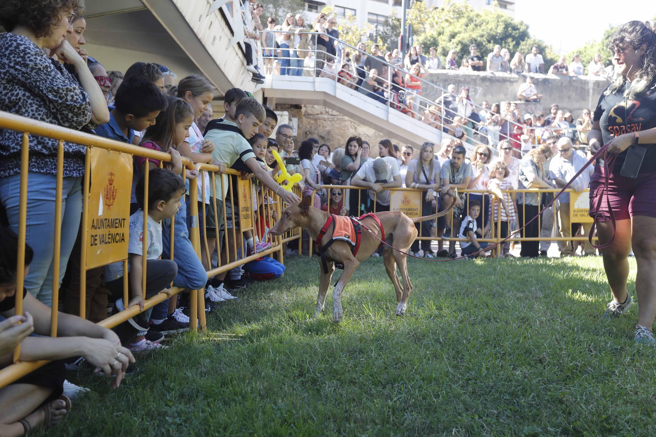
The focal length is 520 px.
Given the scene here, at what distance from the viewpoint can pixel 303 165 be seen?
960 centimetres

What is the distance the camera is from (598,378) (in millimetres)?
3021

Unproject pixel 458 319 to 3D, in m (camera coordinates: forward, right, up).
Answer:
(4.25, 1.07, -0.83)

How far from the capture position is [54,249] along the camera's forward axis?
2.31 metres

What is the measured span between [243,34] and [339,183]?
382 cm

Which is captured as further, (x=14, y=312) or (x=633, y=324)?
(x=633, y=324)

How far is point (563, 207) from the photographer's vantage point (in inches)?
388

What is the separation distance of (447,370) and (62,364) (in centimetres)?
210

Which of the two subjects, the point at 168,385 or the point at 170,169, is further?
the point at 170,169

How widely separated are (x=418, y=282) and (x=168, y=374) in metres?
3.64

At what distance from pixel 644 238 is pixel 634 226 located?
0.40 feet

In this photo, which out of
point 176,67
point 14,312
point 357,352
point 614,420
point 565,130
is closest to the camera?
point 14,312

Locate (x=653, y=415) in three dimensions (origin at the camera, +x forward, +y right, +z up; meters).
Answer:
(2.53, 1.59, -0.96)

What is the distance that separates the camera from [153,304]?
340cm

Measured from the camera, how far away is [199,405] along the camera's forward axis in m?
2.64

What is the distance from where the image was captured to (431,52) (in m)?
26.4

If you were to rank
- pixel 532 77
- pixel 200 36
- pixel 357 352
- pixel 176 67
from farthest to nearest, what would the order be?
pixel 532 77 > pixel 176 67 > pixel 200 36 > pixel 357 352

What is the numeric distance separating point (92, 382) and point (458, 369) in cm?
216

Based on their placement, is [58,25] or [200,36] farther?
[200,36]

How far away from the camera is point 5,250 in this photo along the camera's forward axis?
206 cm

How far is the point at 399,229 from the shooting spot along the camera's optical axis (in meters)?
5.21

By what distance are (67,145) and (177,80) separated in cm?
1028

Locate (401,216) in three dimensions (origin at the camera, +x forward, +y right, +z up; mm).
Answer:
(5324, 753, 16)
